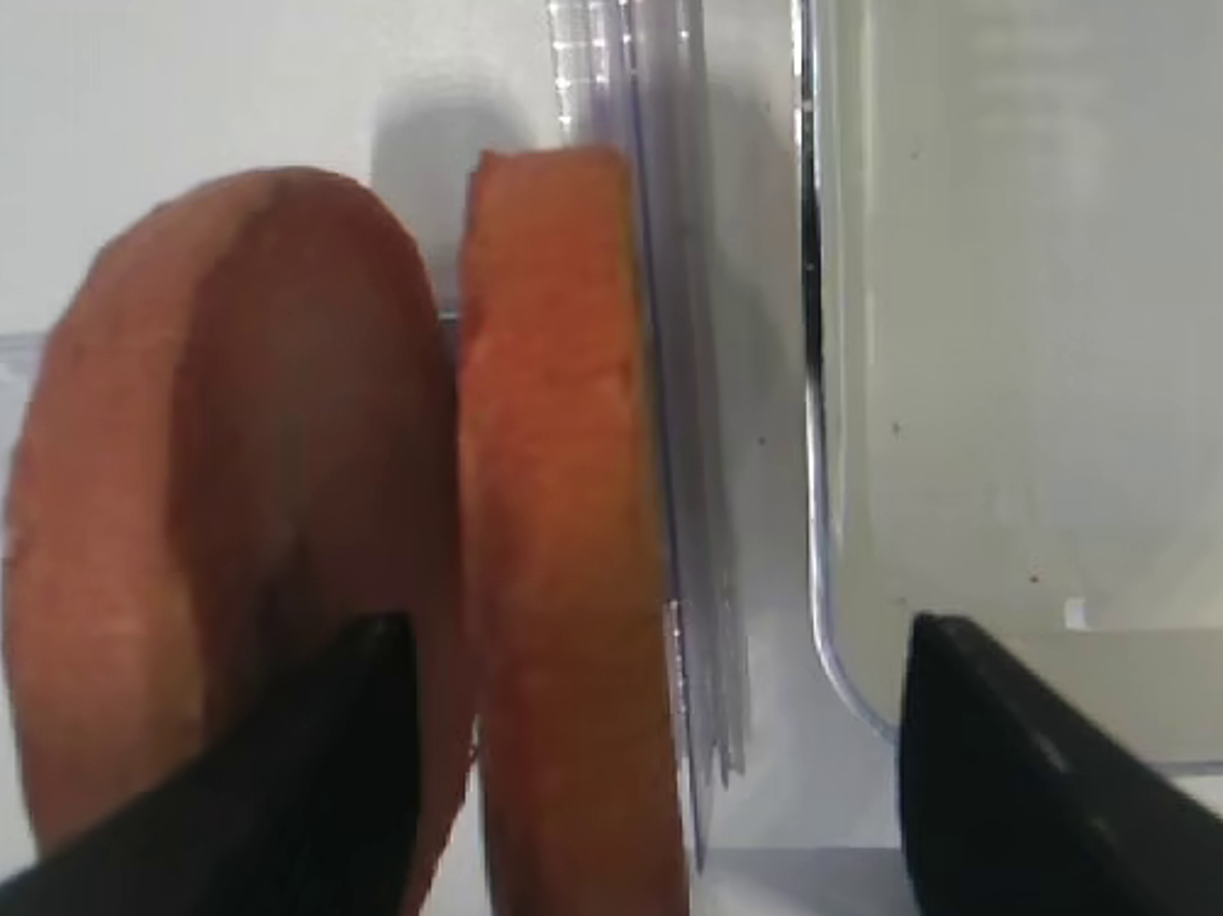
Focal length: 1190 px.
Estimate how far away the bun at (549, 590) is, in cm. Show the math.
True size ≈ 1.6 cm
Edges: (465, 597), (662, 583)
Size in pixels = √((662 - 465)² + (597 - 583)²) = 197 px
Depth = focal length × true size / size in pixels = 1190 × 1.6 / 197 = 9.7 cm
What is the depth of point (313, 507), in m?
0.123
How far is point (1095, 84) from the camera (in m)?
0.169
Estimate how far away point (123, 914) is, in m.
0.068
